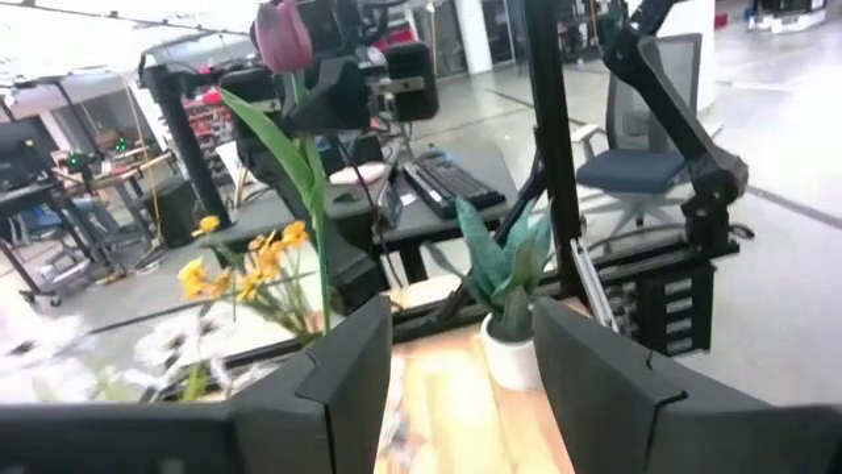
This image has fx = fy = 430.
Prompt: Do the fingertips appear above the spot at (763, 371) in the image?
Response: Yes.

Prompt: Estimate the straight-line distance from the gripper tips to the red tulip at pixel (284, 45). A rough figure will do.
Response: 14 in.

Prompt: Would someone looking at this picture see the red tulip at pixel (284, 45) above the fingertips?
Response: Yes.

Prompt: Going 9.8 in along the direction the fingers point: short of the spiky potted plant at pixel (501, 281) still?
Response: Yes.

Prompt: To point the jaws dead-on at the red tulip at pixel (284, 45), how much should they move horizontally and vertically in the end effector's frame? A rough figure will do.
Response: 5 in left; 4 in up.

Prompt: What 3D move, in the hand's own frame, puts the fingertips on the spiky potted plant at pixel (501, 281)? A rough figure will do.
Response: 3 in right; 7 in down; 15 in forward.

